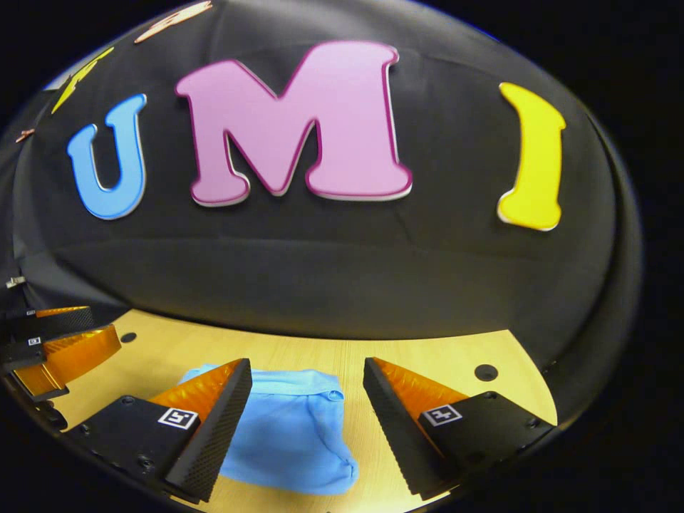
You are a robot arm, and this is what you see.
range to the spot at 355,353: 419 millimeters
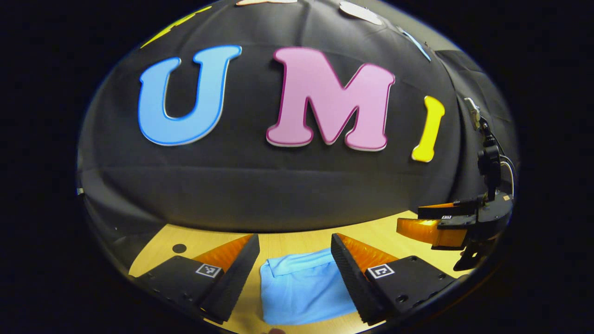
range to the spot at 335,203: 413 millimeters
